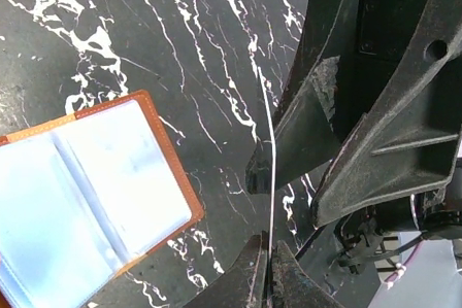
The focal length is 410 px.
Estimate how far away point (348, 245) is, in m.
0.475
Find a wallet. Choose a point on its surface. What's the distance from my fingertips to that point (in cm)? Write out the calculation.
Where the fingertips would meet: pixel (269, 248), depth: about 14.9 cm
Wallet: pixel (62, 201), depth: about 23.0 cm
Forward = object depth - fingertip depth = 23.0 - 14.9 = 8.1 cm
Right of the fingertips: about -11.9 cm
Down from the fingertips: about -1.6 cm
Straight-line distance = sqrt(forward^2 + right^2 + down^2) = sqrt(8.1^2 + (-11.9)^2 + (-1.6)^2) = 14.5 cm
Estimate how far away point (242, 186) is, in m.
0.361
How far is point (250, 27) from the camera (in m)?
0.396
